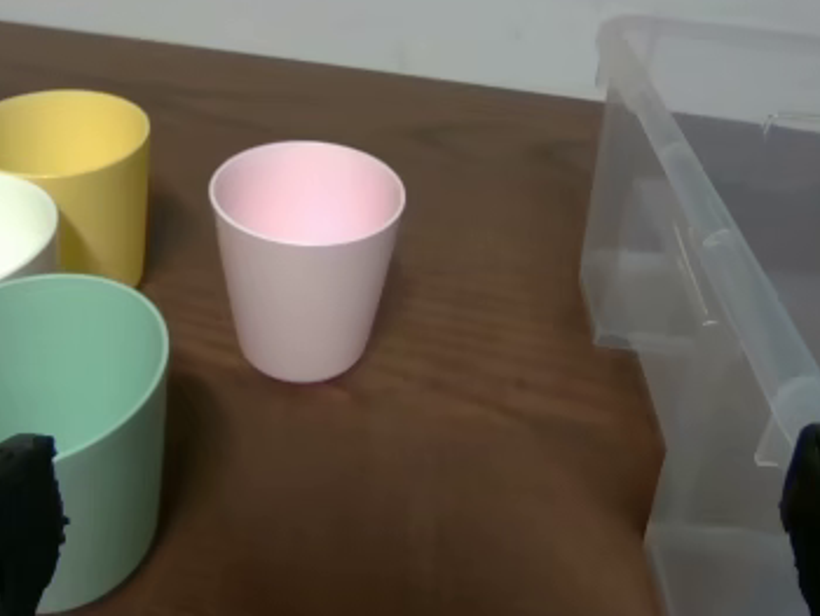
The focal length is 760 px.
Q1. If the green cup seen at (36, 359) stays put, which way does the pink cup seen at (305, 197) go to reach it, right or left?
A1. left

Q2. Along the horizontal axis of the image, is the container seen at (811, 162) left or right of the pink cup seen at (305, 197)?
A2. right

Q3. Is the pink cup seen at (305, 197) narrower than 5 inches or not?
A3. Yes

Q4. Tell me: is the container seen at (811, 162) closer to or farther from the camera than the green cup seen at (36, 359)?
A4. farther

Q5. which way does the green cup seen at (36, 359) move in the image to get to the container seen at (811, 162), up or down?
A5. up

